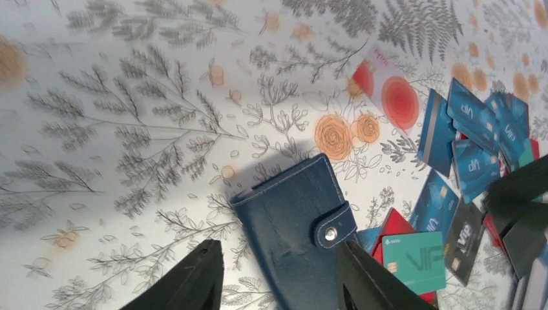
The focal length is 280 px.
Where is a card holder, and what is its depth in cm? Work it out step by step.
Pixel: (293, 211)
Edges: (258, 263), (354, 219)
Size in pixels = √((354 - 258)² + (263 - 219)²) = 106 px
Real size ≈ 7.6 cm
Distance from the camera = focal length · real size / size in pixels = 280 · 7.6 / 106 = 20.1 cm
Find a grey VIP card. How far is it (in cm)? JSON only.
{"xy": [464, 234], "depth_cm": 29.7}
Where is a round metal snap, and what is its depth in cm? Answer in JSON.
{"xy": [331, 232], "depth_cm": 19.5}
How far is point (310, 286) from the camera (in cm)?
19.0
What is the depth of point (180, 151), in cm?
17.7
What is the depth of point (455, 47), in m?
0.336
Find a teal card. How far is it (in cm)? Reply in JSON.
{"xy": [413, 250], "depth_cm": 25.6}
